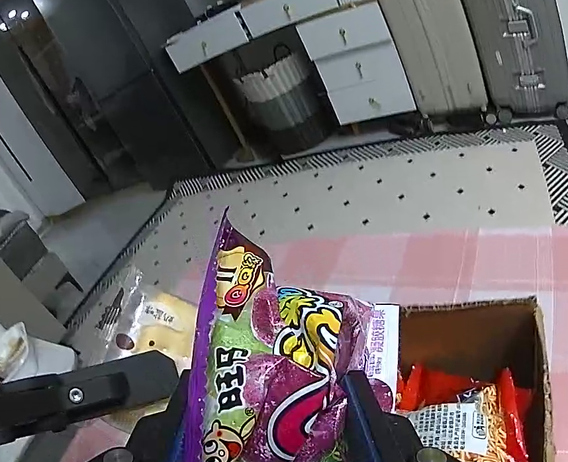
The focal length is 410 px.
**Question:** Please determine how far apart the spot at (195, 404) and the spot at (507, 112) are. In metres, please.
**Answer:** 1.90 metres

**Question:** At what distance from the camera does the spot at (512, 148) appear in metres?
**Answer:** 1.48 metres

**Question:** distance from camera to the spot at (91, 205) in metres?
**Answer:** 3.37 metres

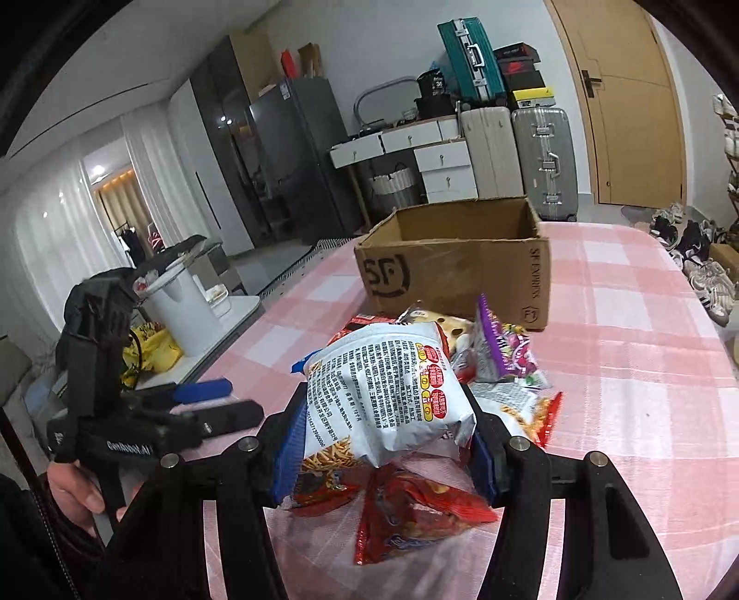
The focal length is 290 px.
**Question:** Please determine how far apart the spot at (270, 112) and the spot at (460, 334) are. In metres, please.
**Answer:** 2.93 metres

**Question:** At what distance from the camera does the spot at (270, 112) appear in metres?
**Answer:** 2.05 metres

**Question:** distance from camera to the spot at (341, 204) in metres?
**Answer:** 2.47 metres

